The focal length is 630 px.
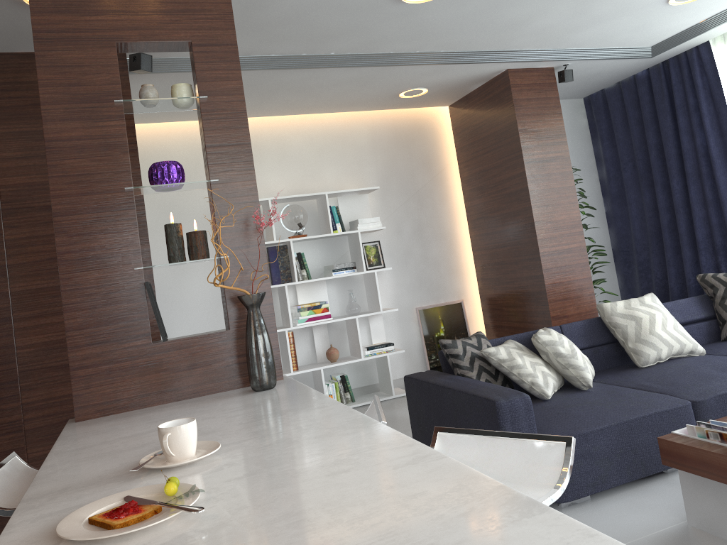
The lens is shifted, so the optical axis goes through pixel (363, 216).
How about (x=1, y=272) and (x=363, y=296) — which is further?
(x=363, y=296)

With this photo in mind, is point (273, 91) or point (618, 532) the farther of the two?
point (273, 91)

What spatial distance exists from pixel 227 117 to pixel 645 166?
4775 mm

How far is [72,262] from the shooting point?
7.19ft

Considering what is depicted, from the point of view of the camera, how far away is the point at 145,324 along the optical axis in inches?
88.4

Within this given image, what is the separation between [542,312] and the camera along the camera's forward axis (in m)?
5.02

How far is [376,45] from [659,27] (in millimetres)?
2173

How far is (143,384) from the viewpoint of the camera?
7.28 feet

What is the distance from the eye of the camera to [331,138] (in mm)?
5745

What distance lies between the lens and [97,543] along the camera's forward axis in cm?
101

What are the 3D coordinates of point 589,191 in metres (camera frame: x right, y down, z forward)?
(2.34, -0.25, 6.49)

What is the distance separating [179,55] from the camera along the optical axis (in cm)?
376

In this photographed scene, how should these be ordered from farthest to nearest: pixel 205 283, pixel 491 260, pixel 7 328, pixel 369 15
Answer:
pixel 491 260 > pixel 205 283 > pixel 369 15 > pixel 7 328

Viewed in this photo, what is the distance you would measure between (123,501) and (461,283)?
502cm

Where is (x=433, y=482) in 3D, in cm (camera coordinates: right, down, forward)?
(12, 45, 105)

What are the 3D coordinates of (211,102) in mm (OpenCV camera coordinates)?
(-586, -441, 2426)

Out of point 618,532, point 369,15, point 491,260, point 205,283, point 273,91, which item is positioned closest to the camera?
point 618,532

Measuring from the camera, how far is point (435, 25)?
12.8 ft

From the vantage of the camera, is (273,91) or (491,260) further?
(491,260)

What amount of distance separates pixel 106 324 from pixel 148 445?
69cm

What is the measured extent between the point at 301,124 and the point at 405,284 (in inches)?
68.6

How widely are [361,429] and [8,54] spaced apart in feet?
9.82

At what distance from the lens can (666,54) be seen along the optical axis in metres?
5.40
